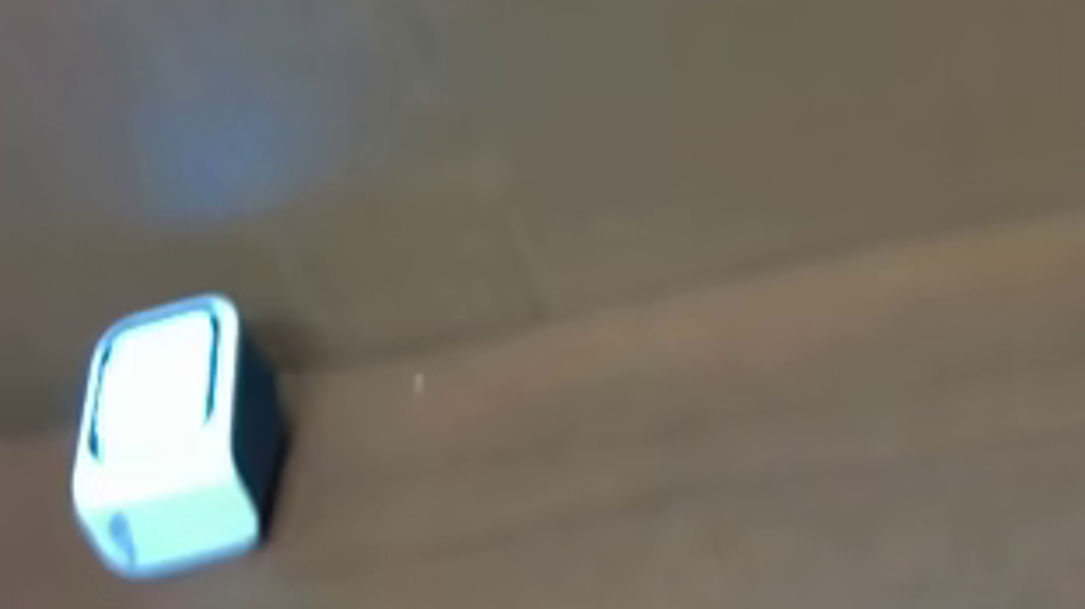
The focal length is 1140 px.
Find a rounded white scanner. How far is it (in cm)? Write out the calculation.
Position in the image: (180, 449)
Opposite edges: (180, 302), (180, 568)
Size in the image = 568 - 302 = 266 px
Actual size ≈ 14.7 cm
Depth = focal length · actual size / size in the image = 1140 · 14.7 / 266 = 63.0 cm
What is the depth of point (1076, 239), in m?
0.62
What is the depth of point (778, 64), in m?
0.60
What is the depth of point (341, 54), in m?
0.60
